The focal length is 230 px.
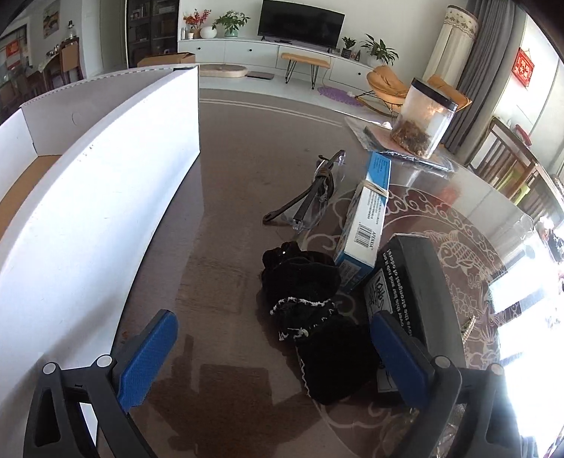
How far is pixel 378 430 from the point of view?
0.10 metres

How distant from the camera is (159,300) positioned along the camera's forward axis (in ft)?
0.43

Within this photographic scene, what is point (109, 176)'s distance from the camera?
8.9cm

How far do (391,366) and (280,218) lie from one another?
141mm

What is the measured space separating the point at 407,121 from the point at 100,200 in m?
0.40

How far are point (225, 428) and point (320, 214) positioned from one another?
0.17m

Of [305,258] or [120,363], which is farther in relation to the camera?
[305,258]

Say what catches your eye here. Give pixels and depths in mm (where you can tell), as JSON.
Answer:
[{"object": "black box", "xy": [416, 297], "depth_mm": 98}, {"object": "clear jar", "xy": [424, 121]}, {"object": "large white open carton", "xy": [90, 211], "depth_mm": 79}]

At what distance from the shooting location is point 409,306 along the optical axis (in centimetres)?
10.1

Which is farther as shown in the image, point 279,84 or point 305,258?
point 279,84

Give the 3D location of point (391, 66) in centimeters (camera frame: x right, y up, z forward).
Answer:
(125.4, 187.5, 191.8)

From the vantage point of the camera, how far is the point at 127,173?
0.11 m

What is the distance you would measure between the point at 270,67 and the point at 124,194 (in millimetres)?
2678

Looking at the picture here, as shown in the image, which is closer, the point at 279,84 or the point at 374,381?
the point at 374,381

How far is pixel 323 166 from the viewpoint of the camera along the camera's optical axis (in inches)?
7.99

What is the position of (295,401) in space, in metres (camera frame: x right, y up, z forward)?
(0.009, -0.100, 0.108)

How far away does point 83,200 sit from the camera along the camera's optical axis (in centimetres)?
7.2

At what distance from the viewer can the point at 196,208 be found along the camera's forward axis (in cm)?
18.2
